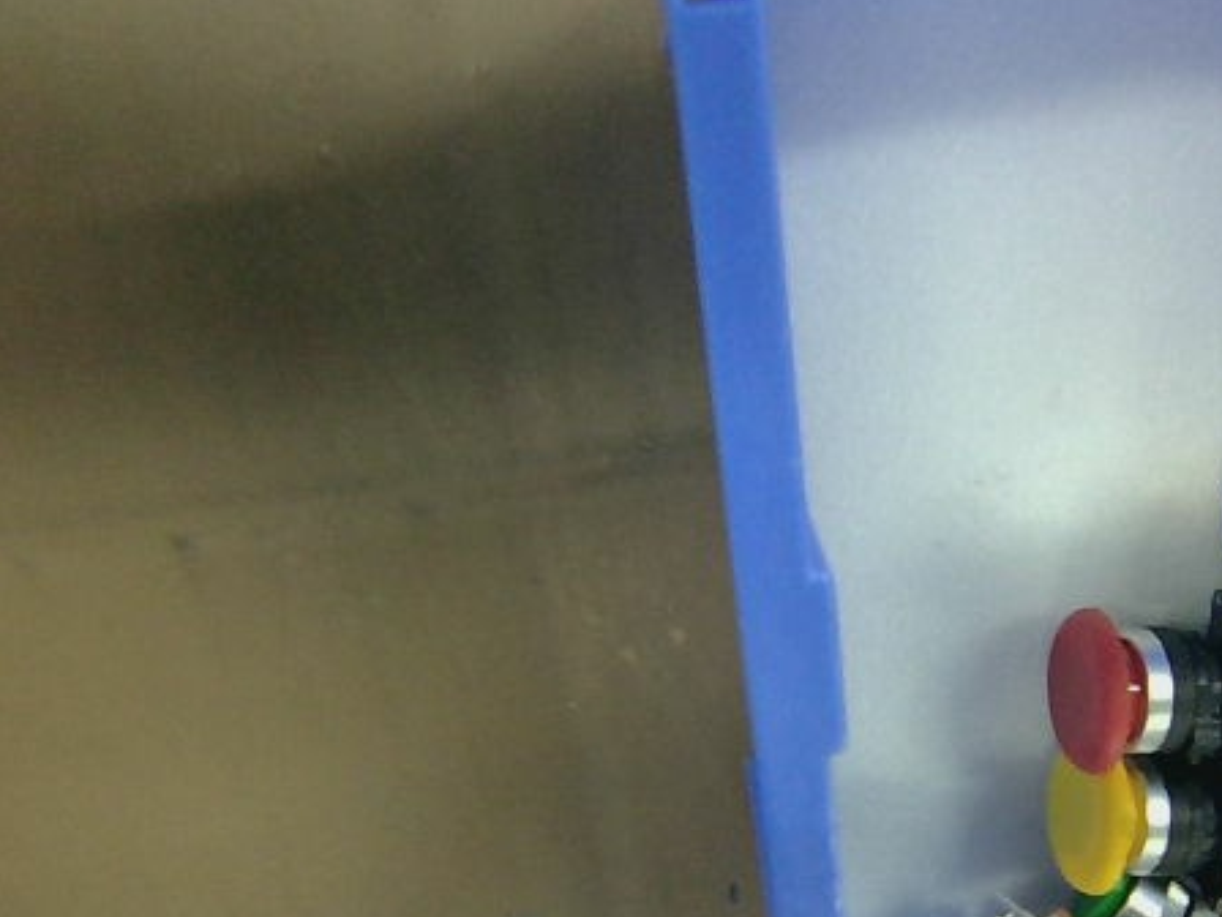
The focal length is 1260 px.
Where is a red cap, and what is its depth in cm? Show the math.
Location: (1095, 664)
Edges: (1097, 609), (1097, 773)
Size in the image = 773 - 609 = 164 px
Real size ≈ 3.9 cm
Distance = focal length * real size / size in the image = 1260 * 3.9 / 164 = 30.0 cm
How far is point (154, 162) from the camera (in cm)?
27.8
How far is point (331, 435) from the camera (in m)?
0.302
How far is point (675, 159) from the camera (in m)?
0.284
